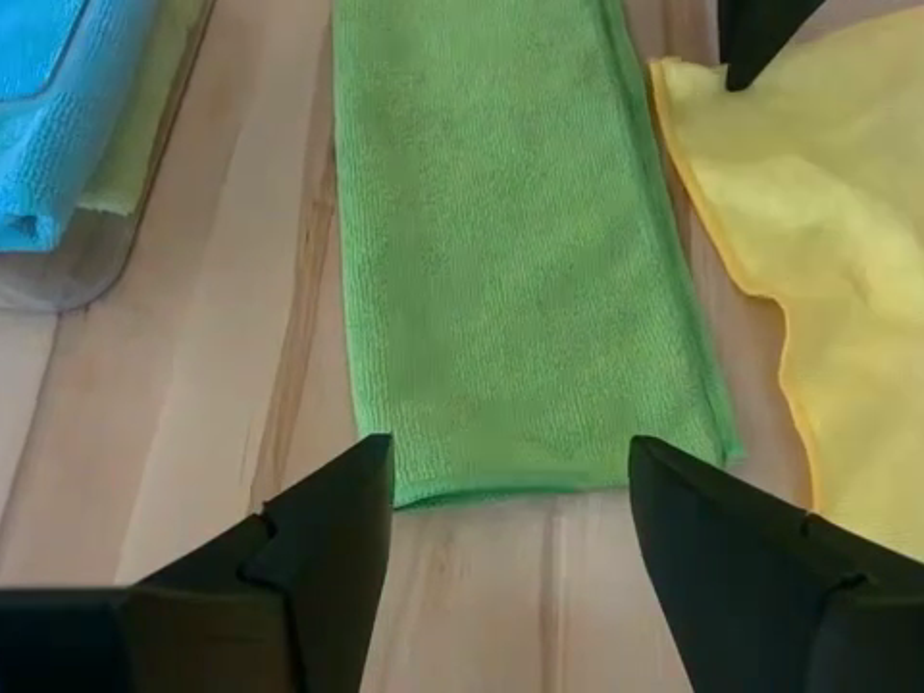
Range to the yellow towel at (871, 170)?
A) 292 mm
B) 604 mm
A
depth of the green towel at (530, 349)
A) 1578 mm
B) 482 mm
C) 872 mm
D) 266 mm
D
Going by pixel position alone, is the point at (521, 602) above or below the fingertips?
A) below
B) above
A
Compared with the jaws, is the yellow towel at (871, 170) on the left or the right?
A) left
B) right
B
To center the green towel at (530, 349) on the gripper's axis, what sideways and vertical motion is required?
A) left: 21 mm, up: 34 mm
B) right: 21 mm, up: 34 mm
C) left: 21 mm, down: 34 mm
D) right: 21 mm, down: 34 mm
D
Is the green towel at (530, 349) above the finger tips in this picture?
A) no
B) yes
B
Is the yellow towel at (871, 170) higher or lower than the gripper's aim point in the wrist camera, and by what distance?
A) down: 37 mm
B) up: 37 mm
B
